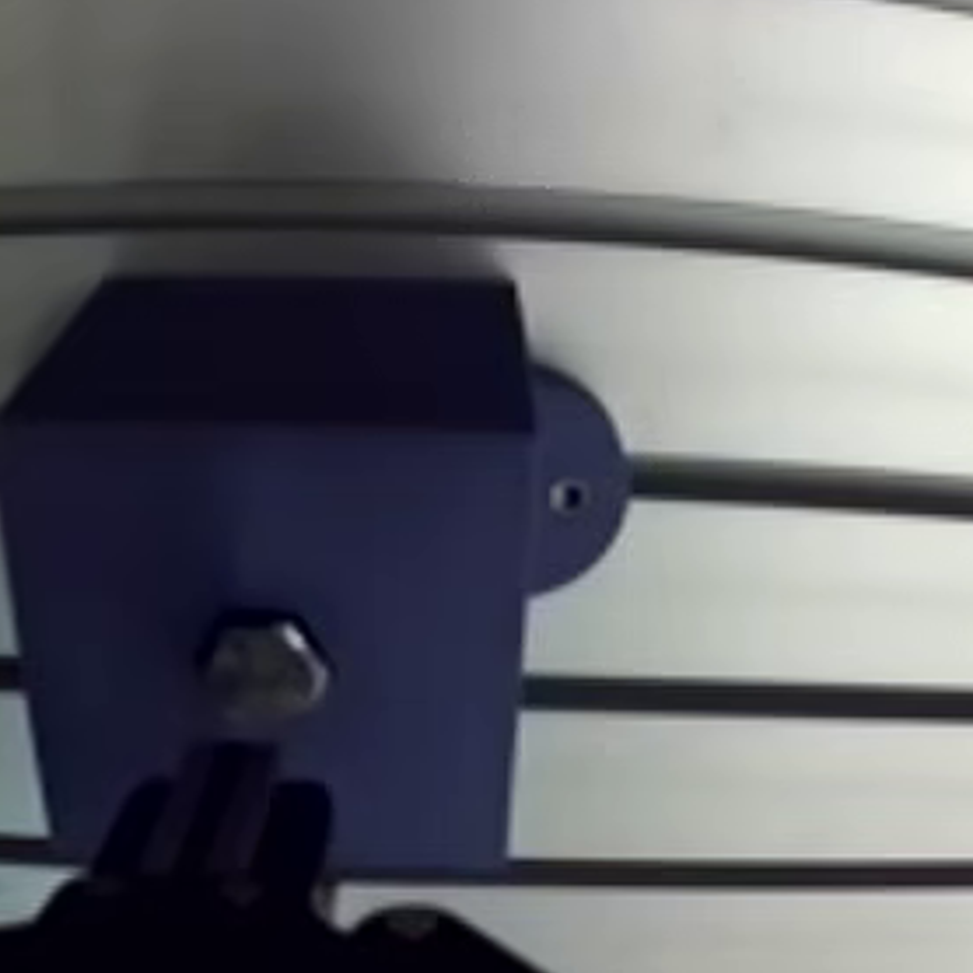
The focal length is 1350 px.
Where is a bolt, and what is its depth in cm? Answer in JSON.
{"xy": [267, 670], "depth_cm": 18.8}
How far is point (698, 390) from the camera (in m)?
0.24
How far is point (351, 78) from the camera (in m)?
0.21
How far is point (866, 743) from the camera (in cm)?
28.8
